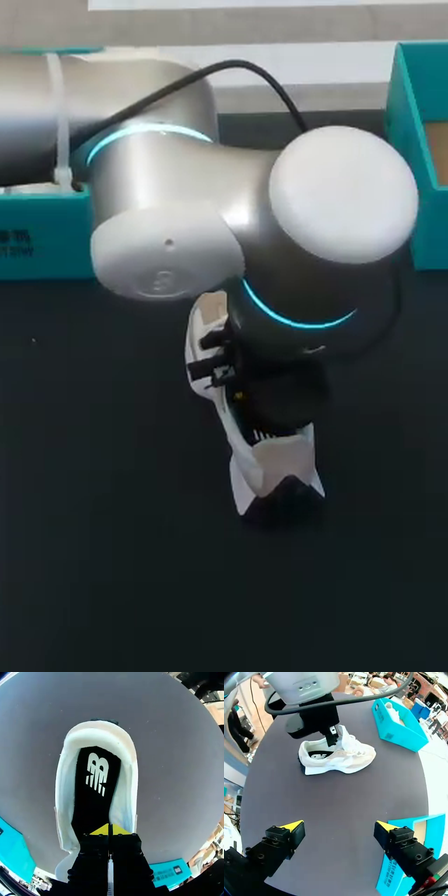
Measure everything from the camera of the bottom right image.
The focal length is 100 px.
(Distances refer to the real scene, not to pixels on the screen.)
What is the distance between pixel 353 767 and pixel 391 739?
1.020 feet

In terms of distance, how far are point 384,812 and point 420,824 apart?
0.866ft

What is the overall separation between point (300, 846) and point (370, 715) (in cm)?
79.7

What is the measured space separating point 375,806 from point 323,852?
254 millimetres

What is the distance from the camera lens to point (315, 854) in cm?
27.5

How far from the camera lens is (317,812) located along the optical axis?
31.9 cm

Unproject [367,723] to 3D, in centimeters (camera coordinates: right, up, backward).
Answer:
(17.7, 35.7, -47.8)

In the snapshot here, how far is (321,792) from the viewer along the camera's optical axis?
34.0 cm

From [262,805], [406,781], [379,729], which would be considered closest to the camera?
[262,805]

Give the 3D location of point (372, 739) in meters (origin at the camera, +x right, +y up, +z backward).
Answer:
(0.184, 0.229, -0.441)

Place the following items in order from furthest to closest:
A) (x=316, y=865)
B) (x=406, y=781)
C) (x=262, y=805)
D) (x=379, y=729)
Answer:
(x=379, y=729) > (x=406, y=781) > (x=262, y=805) > (x=316, y=865)

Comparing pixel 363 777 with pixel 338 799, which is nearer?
pixel 338 799

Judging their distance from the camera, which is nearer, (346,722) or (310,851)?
(310,851)

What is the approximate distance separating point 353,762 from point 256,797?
0.411 m

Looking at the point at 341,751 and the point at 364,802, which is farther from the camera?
the point at 364,802

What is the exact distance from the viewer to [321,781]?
0.352 meters

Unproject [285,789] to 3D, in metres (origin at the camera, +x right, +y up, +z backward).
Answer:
(-0.186, -0.019, -0.330)

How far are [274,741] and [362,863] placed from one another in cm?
66.6

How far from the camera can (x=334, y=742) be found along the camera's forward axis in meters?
0.191

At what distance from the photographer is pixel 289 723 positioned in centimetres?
16.9

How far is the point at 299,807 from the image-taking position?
31.8 cm

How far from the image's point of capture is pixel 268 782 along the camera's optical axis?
1.083 feet

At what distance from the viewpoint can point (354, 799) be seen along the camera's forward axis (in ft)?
1.132
